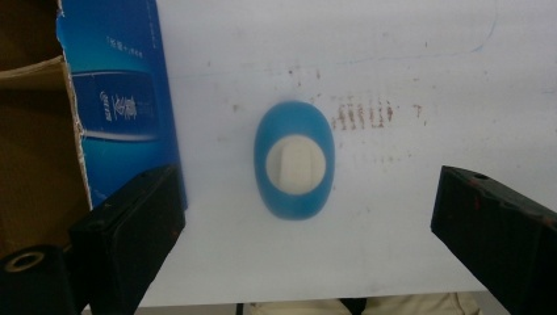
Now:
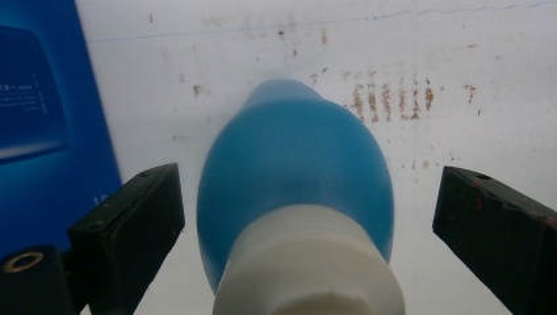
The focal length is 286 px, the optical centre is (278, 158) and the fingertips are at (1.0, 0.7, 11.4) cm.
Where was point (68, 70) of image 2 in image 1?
[161, 95]
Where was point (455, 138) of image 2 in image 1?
[410, 141]
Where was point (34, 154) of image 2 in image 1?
[142, 141]
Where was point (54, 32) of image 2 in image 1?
[156, 73]
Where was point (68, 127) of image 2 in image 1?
[160, 129]
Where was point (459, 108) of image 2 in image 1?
[411, 120]
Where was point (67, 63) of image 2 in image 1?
[161, 91]
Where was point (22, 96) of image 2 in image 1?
[145, 108]
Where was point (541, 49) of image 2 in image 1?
[462, 81]
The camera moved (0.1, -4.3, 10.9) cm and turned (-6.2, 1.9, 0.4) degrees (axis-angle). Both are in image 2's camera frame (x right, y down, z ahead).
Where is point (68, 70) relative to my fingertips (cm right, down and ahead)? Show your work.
In image 1: (161, 95)
Lens distortion: small
Corrected for the turn = (161, 95) rotated by (6.2, -1.9, -0.4) degrees = (145, 61)
Disparity in x = 145 − 68 = 77 px
Pixels from centre = 145 − 278 = -133 px
Depth = (focal length × move right − pixels from centre × move ahead) / disparity = (286 × 0.1 − (-133) × 10.9) / 77 = (28.6 − (-1449.7)) / 77 = 1478.3 / 77 = 19.2 cm
Right of the camera = (x − centre x) × depth / focal length = (68 − 278) × 19.2 / 286 = -14.1 cm
Down from the camera = (y − centre y) × depth / focal length = (70 − 158) × 19.2 / 286 = -5.9 cm
Offset = (right, down, depth) − fingertips = (-14.1, -5.9, 19.2) − (1.0, 0.7, 11.4) = (-15.1, -6.6, 7.8) cm
Would the fingertips close on that exact spot? no
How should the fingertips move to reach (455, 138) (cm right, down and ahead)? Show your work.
In image 1: (410, 141)
Lens distortion: small
Corrected for the turn = (410, 141) rotated by (6.2, -1.9, -0.4) degrees = (400, 109)
Disparity in x = 400 − 455 = -55 px
Pixels from centre = 400 − 278 = 122 px
Depth = (focal length × move right − pixels from centre × move ahead) / disparity = (286 × 0.1 − 122 × 10.9) / (-55) = (28.6 − 1329.8) / (-55) = -1301.2 / (-55) = 23.7 cm
Right of the camera = (x − centre x) × depth / focal length = (455 − 278) × 23.7 / 286 = 14.7 cm
Down from the camera = (y − centre y) × depth / focal length = (138 − 158) × 23.7 / 286 = -1.7 cm
Offset = (right, down, depth) − fingertips = (14.7, -1.7, 23.7) − (1.0, 0.7, 11.4) = (13.7, -2.4, 12.3) cm
Would the fingertips close on that exact spot? no
